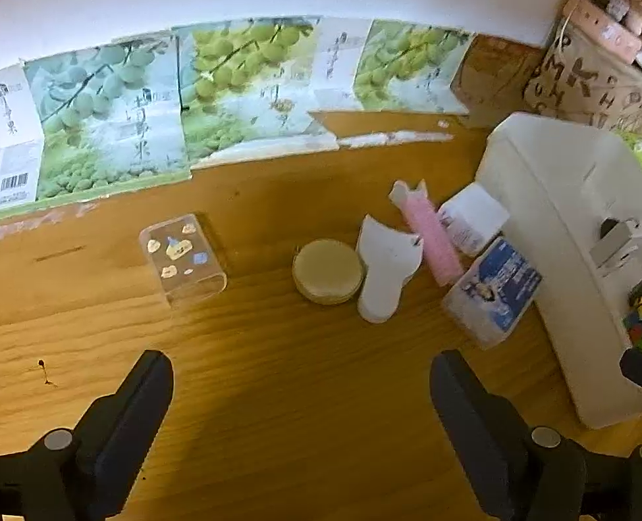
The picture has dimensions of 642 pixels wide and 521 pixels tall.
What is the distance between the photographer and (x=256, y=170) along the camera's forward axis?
36.8 cm

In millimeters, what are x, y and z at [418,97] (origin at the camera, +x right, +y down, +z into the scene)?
(130, -213, 490)

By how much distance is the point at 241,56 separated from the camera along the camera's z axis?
376mm

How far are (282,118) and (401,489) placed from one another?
0.367m

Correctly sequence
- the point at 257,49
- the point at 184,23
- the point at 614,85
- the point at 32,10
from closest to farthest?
the point at 32,10 → the point at 184,23 → the point at 257,49 → the point at 614,85

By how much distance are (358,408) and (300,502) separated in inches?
3.01

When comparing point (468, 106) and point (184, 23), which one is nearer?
point (184, 23)

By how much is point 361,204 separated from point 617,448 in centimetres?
34.9

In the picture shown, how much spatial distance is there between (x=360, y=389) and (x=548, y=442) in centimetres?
21.0

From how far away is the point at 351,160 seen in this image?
399 mm

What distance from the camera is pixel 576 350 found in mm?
286

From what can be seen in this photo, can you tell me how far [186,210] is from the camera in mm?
329

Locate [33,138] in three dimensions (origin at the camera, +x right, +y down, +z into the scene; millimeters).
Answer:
(-306, -130, 338)

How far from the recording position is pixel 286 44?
38.2cm

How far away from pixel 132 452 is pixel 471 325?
10.70 inches

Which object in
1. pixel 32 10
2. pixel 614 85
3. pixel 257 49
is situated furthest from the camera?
pixel 614 85

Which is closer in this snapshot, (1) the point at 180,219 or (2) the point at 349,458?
(2) the point at 349,458

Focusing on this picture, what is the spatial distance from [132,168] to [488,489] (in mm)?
369

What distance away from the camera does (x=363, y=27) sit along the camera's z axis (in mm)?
392

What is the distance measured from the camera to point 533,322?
33.2 cm

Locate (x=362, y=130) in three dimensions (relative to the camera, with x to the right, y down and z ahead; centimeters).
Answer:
(4.7, -14.3, 43.0)

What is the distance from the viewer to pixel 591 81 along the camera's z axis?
16.97 inches

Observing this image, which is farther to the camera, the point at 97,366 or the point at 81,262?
the point at 81,262
